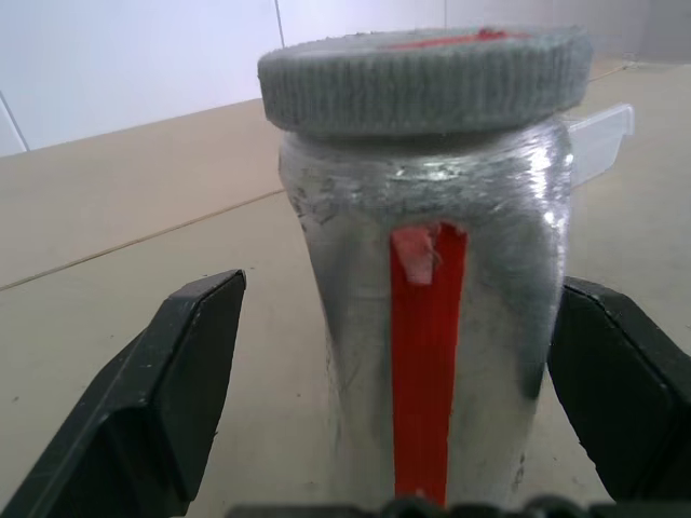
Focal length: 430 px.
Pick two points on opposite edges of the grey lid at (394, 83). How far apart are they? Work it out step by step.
Actual span ≈ 4.3 cm
Edge pixels: (261, 91), (587, 72)
Span in pixels = √((587 - 261)² + (91 - 72)²) = 327 px
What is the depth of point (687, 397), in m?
0.058
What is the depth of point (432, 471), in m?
0.076
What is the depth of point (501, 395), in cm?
7.1
